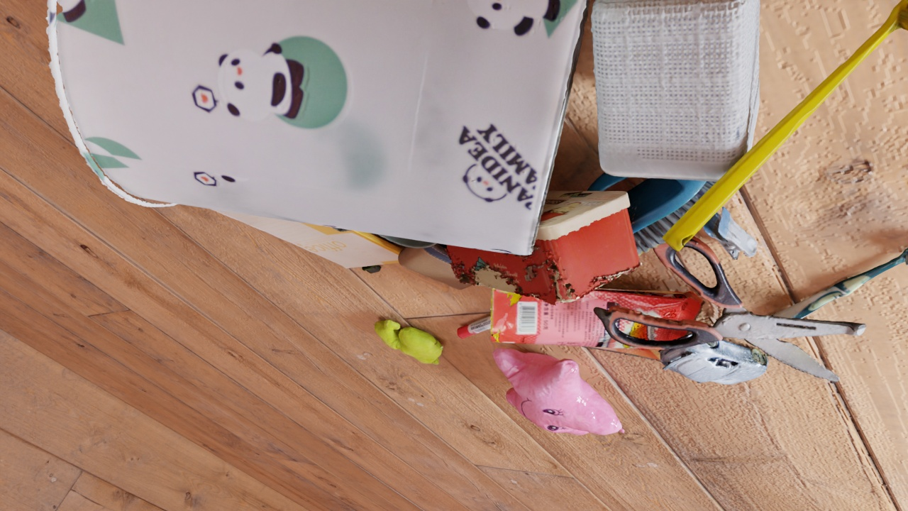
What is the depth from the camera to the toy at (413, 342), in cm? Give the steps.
Edge pixels: (375, 322), (441, 355)
Real size across the line of sight: about 10.5 cm
Apparent size = sqrt((441 - 375)^2 + (355 - 322)^2) = 74 px
Focal length: about 650 px
Depth = focal length * real size / apparent size = 650 * 10.5 / 74 = 92.2 cm
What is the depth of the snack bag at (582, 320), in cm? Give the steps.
Edge pixels: (491, 311), (696, 318)
Real size across the line of sight: about 21.4 cm
Apparent size = sqrt((696 - 491)^2 + (318 - 311)^2) = 205 px
Depth = focal length * real size / apparent size = 650 * 21.4 / 205 = 67.9 cm
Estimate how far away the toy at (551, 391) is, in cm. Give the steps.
Edge pixels: (494, 351), (622, 432)
Real size across the line of sight: about 19.4 cm
Apparent size = sqrt((622 - 494)^2 + (432 - 351)^2) = 151 px
Depth = focal length * real size / apparent size = 650 * 19.4 / 151 = 83.5 cm
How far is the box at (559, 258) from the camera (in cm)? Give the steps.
Edge pixels: (459, 281), (628, 195)
Real size across the line of sight: about 15.5 cm
Apparent size = sqrt((628 - 459)^2 + (281 - 195)^2) = 190 px
Depth = focal length * real size / apparent size = 650 * 15.5 / 190 = 53.0 cm
